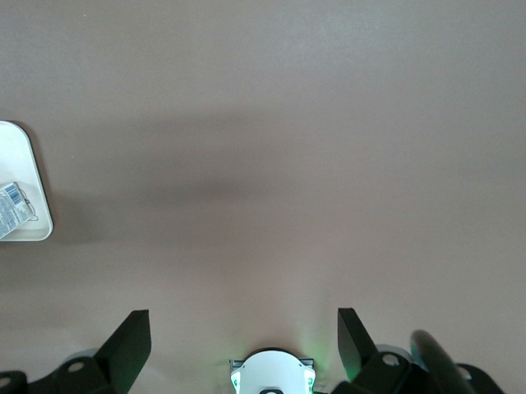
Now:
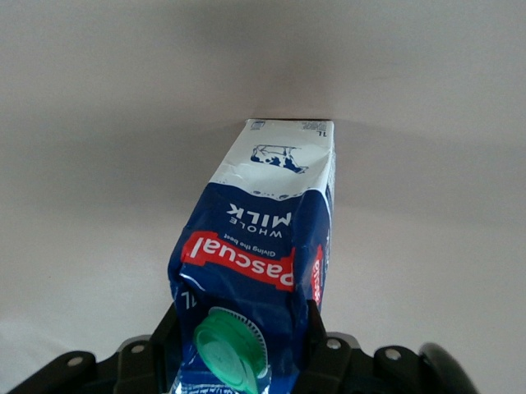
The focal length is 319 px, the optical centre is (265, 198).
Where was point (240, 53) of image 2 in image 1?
[284, 109]
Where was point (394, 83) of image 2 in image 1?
[358, 120]
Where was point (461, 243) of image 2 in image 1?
[407, 206]
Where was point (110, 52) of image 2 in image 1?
[215, 112]
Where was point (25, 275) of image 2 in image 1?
[110, 275]
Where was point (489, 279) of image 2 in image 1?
[427, 230]
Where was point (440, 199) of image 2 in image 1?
[390, 179]
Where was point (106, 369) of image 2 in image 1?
on the gripper
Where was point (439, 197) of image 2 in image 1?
[389, 179]
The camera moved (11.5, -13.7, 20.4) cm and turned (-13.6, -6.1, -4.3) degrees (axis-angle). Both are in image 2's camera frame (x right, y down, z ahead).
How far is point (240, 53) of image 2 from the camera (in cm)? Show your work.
Match in image 1: (284, 109)
Lens distortion: small
With the camera's turn undone = (284, 109) rotated by (13.6, 6.1, 4.3) degrees = (333, 21)
Parallax in x = 333 - 240 = 93 px
Pixels from centre = 333 - 265 = 68 px
Depth = (focal length * move right - pixels from centre * move ahead) / parallax = (319 * 11.5 - 68 * 20.4) / 93 = (3668.5 - 1387.2) / 93 = 2281.3 / 93 = 24.5 cm
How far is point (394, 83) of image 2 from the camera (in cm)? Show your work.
Match in image 1: (358, 120)
Lens distortion: small
With the camera's turn undone = (358, 120) rotated by (13.6, 6.1, 4.3) degrees = (417, 38)
Parallax in y = 38 - 83 = -45 px
Pixels from centre = 38 - 198 = -160 px
Depth = (focal length * move down - pixels from centre * move ahead) / parallax = (319 * (-13.7) - (-160) * 20.4) / (-45) = (-4370.3 - (-3264)) / (-45) = -1106.3 / (-45) = 24.6 cm
